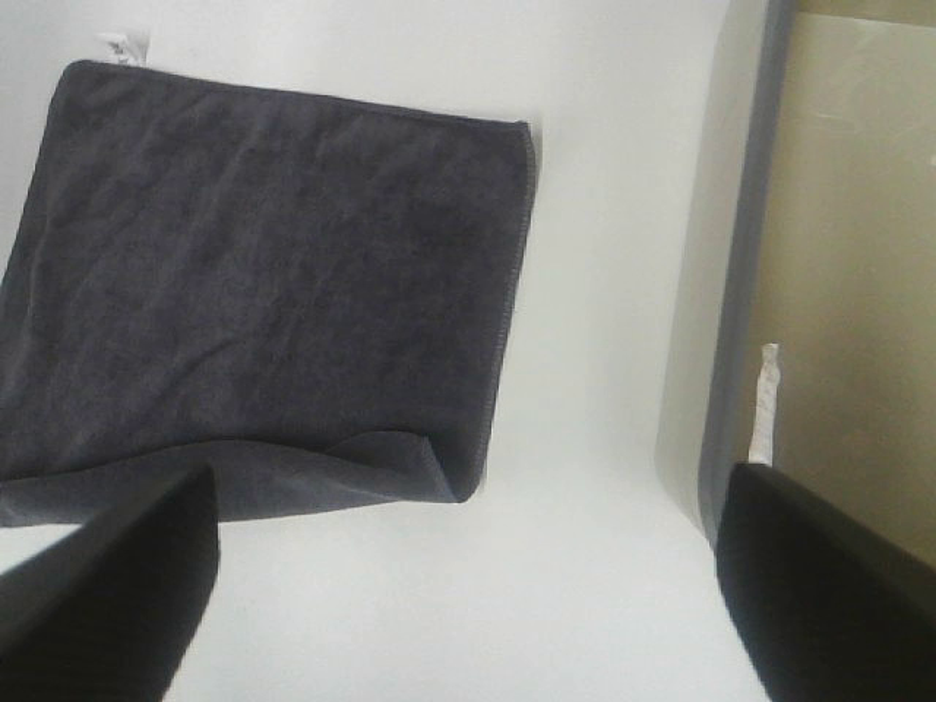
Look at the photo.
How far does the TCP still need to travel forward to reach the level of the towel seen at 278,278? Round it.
Around 36 centimeters.
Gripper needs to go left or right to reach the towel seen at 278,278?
Left.
